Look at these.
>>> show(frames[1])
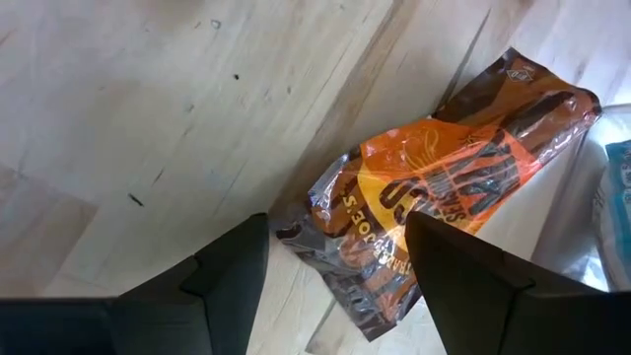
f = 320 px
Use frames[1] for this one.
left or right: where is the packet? Right.
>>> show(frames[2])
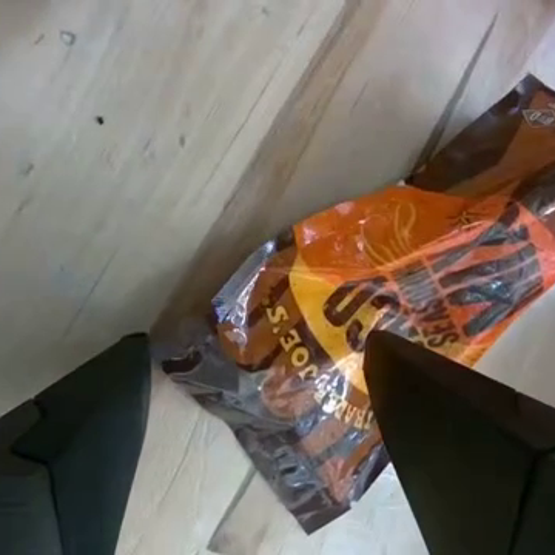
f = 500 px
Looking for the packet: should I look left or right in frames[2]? Right.
